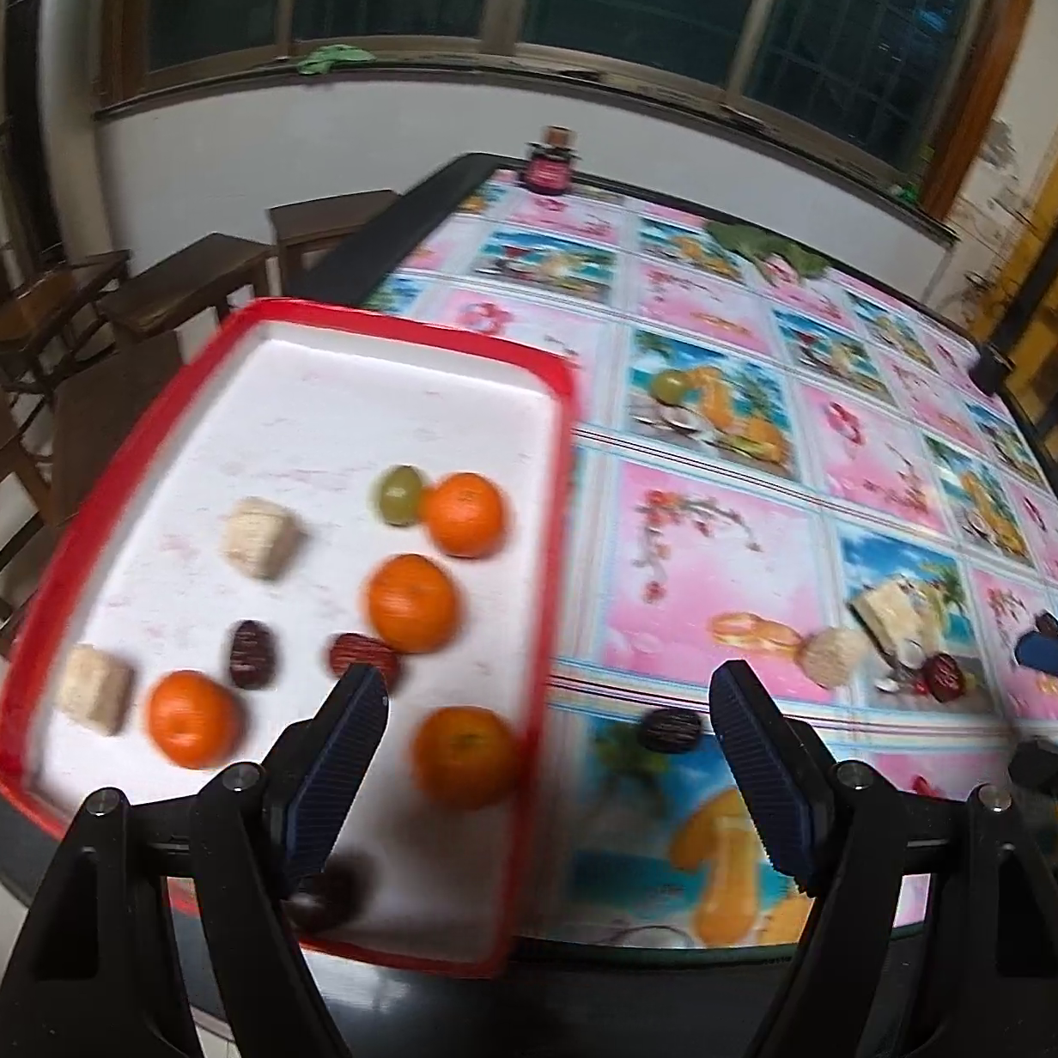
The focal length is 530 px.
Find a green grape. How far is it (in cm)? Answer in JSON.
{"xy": [400, 495], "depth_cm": 22.0}
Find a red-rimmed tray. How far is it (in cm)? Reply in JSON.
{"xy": [145, 482], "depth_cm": 20.4}
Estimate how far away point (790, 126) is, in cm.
104.3
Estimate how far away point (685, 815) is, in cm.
18.3
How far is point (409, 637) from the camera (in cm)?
18.0
